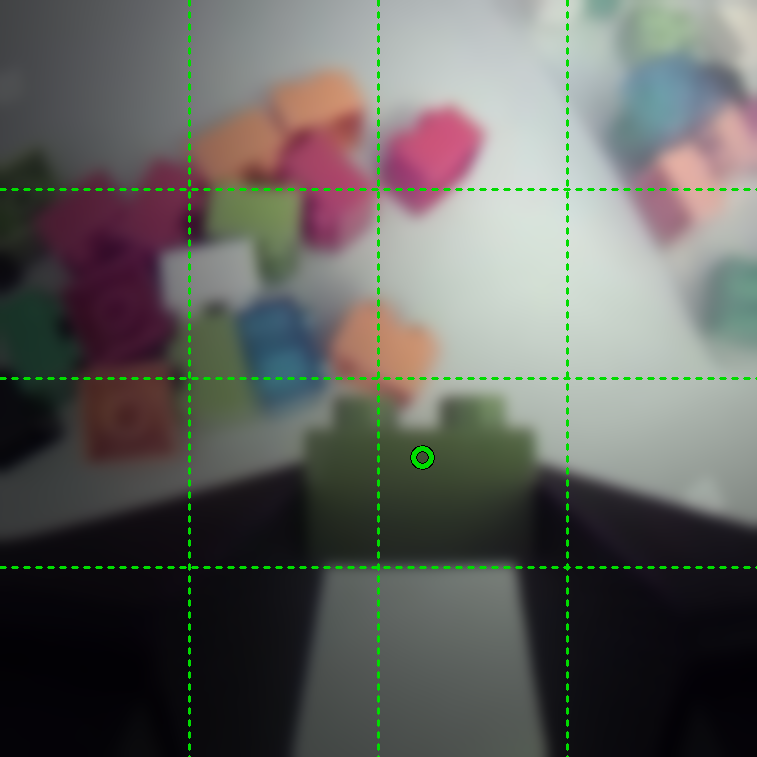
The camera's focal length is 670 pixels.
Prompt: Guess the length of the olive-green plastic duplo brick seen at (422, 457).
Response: 33 millimeters.

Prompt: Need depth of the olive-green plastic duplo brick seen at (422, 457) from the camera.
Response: 92 millimeters.

